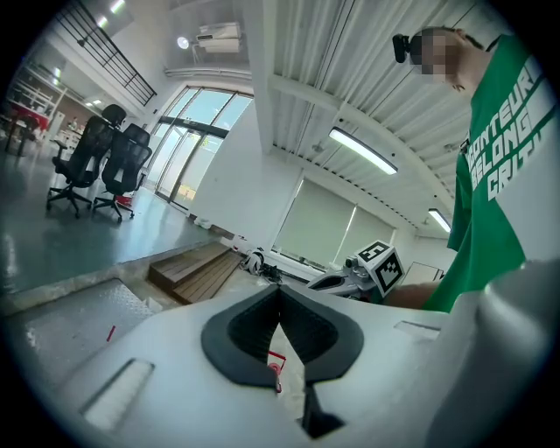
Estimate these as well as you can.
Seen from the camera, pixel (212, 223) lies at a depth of 10.4ft.
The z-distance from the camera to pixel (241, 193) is 10.7ft.
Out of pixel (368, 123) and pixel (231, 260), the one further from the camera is pixel (231, 260).
